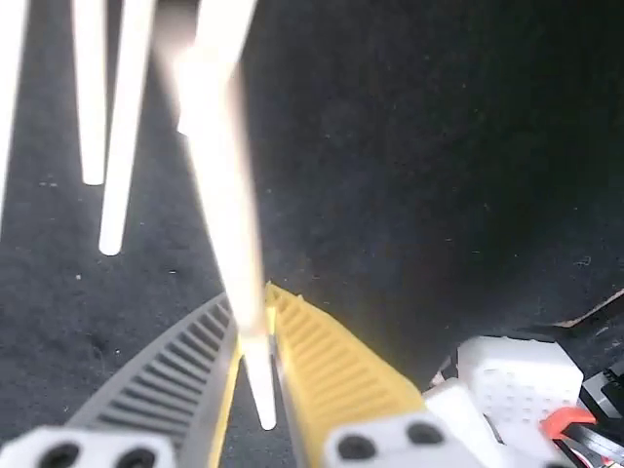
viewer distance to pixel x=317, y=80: 12.5 cm.
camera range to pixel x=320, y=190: 14.4 cm.
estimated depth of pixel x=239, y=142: 13.2 cm.
